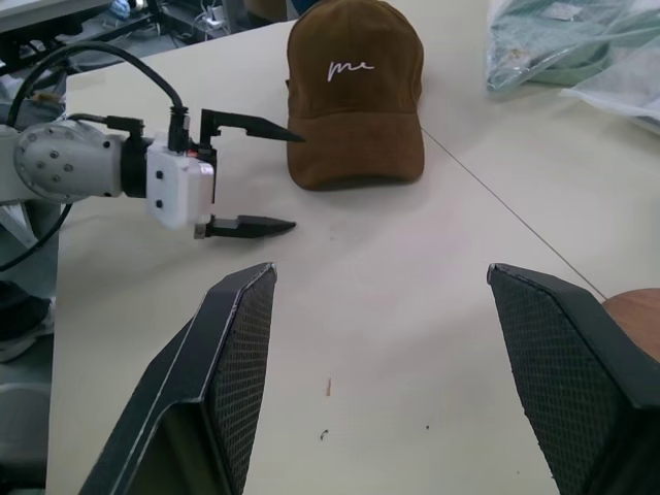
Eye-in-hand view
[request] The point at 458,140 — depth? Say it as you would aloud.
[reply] Forty-five centimetres.
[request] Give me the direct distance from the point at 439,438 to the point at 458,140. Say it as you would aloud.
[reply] Thirty-two centimetres.
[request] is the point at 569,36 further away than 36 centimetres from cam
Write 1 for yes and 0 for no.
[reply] 1
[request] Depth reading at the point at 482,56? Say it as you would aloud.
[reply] Fifty-seven centimetres.
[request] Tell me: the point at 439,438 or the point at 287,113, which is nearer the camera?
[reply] The point at 439,438.
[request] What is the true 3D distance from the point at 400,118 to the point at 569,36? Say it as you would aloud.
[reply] Twenty-four centimetres.
